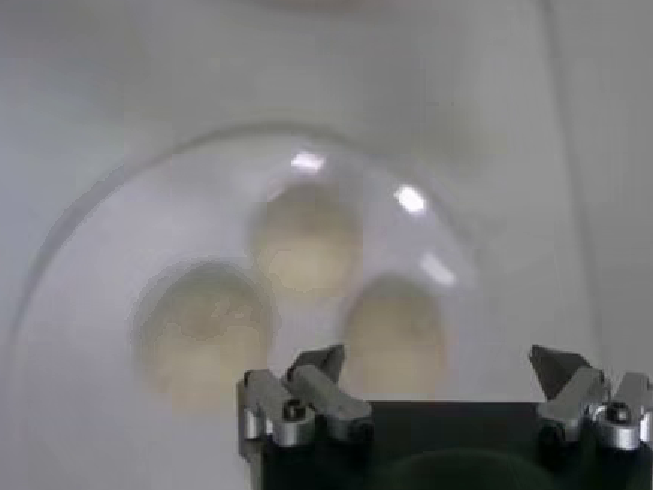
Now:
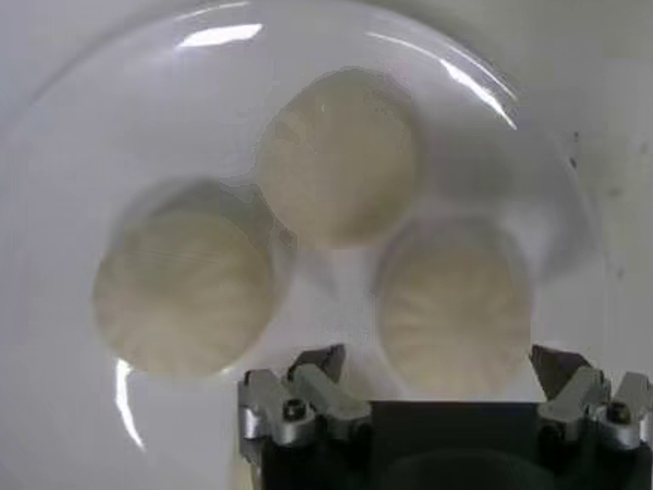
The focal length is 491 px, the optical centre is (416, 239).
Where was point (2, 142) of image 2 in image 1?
[113, 192]
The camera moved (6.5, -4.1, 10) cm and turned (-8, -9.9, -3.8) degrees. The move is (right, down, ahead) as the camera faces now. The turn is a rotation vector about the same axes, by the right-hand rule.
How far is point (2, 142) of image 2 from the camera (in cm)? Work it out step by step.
Same point in image 1: (113, 192)
Lens distortion: small
Without the rotation = (113, 192) rotated by (8, 9.9, 3.8) degrees = (220, 112)
Disparity in x = 220 − 2 = 218 px
Pixels from centre = 220 − 416 = -196 px
Depth = (focal length × move right − pixels from centre × move ahead) ÷ disparity = (491 × 6.5 − (-196) × 10) ÷ 218 = (3191.5 − (-1960)) ÷ 218 = 5151.5 ÷ 218 = 23.6 cm
